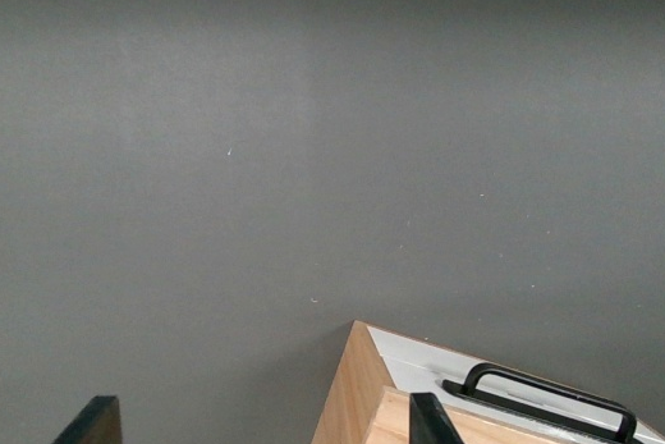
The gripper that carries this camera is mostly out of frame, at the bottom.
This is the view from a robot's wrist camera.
fingertips to the handle along approach axis (cm) ... 28.3
pre-approach fingertip alignment for the handle (cm) ... right: 31.5 / down: 14.4
